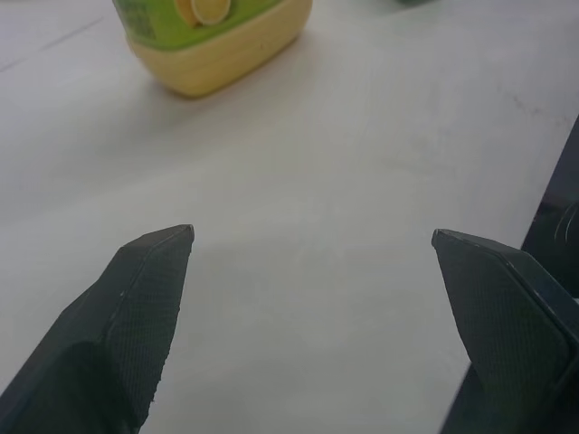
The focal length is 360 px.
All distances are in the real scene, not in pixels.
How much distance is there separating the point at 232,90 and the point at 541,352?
229 mm

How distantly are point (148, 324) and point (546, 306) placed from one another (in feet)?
0.242

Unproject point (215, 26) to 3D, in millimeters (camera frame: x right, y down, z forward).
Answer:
(-41, -108, 199)

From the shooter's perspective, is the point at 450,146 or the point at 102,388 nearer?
the point at 102,388

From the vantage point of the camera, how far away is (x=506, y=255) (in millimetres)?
73

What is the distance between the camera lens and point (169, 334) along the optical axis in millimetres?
83

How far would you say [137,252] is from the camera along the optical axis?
0.073 metres

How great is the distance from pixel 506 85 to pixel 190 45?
21.1cm

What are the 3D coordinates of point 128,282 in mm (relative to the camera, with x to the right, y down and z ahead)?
(-29, 11, 63)

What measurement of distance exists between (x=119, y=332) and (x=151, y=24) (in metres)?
0.184

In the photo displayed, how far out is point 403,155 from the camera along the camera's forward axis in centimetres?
20.9

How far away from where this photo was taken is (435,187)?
194mm

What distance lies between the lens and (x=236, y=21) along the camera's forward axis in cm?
20.5

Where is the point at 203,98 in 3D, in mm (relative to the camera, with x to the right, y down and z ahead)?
(-58, -81, 240)

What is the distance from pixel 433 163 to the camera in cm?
20.5

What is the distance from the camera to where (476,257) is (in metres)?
0.080

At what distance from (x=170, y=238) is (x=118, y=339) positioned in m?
0.029

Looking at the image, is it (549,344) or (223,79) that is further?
(223,79)

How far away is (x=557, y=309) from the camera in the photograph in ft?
0.197

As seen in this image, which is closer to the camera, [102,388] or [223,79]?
[102,388]

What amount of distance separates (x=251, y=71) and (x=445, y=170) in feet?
0.487
